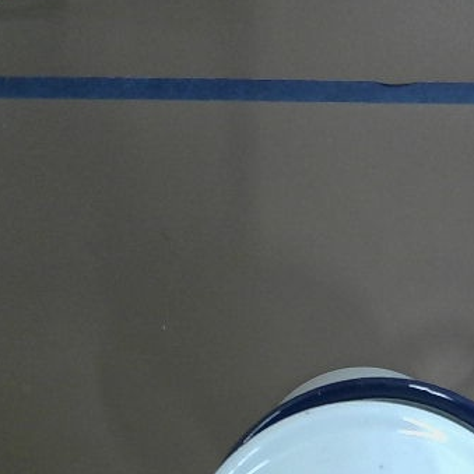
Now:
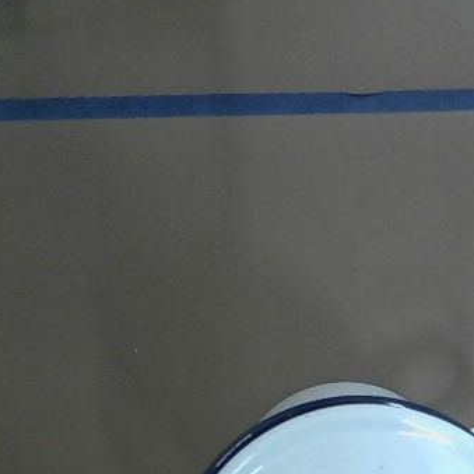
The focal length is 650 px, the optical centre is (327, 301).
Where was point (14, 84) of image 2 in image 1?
[54, 63]
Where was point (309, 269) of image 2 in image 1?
[336, 254]
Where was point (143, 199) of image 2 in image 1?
[176, 180]
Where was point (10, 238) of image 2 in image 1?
[45, 213]
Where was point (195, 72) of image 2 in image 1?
[231, 56]
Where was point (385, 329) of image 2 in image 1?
[408, 316]
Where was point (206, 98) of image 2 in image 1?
[241, 83]
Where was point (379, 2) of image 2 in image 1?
out of view
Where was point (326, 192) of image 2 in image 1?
[356, 179]
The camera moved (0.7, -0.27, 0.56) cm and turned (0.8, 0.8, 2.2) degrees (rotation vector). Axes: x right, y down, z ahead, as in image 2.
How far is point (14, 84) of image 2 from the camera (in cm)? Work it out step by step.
In image 1: (54, 63)
Lens distortion: small
With the camera's turn undone = (54, 63) rotated by (-0.8, -0.8, -2.2) degrees = (36, 83)
Disparity in x = 36 - 14 = 22 px
Pixels from centre = 36 - 327 = -291 px
Depth = (focal length × move right - pixels from centre × move ahead) / disparity = (650 × 0.7 - (-291) × 0.56) / 22 = (455 - (-162.96)) / 22 = 617.96 / 22 = 28.1 cm
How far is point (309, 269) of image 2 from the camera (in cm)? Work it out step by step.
In image 1: (336, 254)
Lens distortion: small
With the camera's turn undone = (336, 254) rotated by (-0.8, -0.8, -2.2) degrees = (325, 263)
Disparity in x = 325 - 309 = 16 px
Pixels from centre = 325 - 327 = -2 px
Depth = (focal length × move right - pixels from centre × move ahead) / disparity = (650 × 0.7 - (-2) × 0.56) / 16 = (455 - (-1.12)) / 16 = 456.12 / 16 = 28.5 cm
